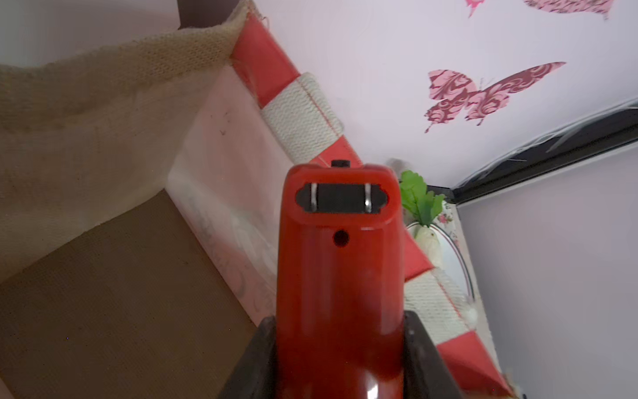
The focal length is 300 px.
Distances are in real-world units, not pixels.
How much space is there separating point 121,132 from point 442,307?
0.20 meters

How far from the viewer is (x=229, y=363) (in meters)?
0.30

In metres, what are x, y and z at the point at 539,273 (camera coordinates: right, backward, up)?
(0.445, -0.586, -0.138)

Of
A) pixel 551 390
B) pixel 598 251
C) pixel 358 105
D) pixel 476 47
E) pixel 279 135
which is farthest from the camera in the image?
pixel 551 390

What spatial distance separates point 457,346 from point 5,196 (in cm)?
23.5

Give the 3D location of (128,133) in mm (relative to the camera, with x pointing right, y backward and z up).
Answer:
(-99, -157, 33)

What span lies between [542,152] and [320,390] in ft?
2.29

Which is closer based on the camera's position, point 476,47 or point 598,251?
point 476,47

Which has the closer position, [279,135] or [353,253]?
[353,253]

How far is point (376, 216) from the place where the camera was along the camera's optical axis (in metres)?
0.07

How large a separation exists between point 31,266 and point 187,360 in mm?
137

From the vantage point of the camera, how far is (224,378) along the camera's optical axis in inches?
11.59

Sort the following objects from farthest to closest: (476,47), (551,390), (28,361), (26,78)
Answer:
(551,390) > (476,47) > (28,361) > (26,78)

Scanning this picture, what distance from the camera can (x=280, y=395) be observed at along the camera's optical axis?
0.264ft

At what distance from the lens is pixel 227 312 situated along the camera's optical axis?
30.8 centimetres

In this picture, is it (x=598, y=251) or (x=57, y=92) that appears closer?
(x=57, y=92)

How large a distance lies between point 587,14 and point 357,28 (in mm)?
246

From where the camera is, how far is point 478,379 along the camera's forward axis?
18.0 cm

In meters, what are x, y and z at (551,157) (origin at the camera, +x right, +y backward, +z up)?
(0.475, -0.572, 0.080)

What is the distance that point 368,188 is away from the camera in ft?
0.24

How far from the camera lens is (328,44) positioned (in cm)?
28.3

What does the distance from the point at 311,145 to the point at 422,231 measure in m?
0.39

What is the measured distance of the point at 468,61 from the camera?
0.33 metres
